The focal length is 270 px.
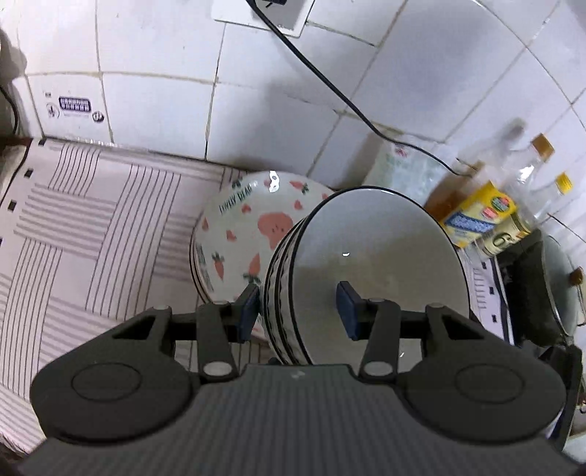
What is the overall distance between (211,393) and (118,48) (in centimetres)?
32.4

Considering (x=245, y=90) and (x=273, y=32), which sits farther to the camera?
(x=245, y=90)

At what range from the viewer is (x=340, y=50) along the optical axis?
0.740 feet

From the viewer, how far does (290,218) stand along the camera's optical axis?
1.070 feet

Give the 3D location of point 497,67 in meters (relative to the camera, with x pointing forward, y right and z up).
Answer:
(0.207, 0.226, 0.177)

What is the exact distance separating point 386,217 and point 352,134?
7.34 inches

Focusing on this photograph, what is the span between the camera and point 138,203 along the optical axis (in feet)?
0.969

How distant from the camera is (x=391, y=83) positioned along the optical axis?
25.5 centimetres

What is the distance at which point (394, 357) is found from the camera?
0.063 meters

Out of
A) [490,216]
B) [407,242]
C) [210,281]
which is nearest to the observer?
[407,242]

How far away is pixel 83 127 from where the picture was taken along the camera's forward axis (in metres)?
0.284

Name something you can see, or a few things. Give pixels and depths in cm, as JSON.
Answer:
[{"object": "plates", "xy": [238, 227], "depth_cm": 29.7}, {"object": "counter", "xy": [73, 227], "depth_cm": 25.0}]

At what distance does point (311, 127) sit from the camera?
0.318 m

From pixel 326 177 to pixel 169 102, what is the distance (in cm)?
24.1

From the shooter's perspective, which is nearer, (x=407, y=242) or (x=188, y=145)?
(x=407, y=242)

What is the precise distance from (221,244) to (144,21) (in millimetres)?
252

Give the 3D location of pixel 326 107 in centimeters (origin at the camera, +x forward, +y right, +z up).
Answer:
(29.0, 3.4, 13.3)

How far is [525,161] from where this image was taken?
0.846 ft
